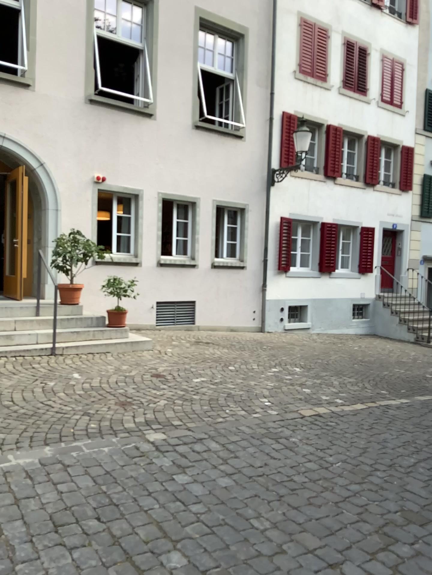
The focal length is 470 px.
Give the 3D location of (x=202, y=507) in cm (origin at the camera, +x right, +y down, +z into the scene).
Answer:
(-9, 132, 283)

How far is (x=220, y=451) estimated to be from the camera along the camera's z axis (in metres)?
3.80

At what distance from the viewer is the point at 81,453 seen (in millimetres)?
3531

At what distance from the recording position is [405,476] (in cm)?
349

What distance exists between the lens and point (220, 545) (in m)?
2.44

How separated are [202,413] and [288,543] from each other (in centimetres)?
231

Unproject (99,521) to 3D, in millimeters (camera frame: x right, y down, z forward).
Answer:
(-642, 1284, 2586)

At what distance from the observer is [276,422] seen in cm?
466

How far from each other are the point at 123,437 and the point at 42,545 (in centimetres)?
158

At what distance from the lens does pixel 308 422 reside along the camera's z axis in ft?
15.5

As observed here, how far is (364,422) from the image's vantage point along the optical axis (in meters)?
4.83

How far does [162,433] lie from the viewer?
161 inches

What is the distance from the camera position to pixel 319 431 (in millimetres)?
4461

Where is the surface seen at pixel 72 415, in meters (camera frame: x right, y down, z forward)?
(-1.33, 1.19, 4.35)
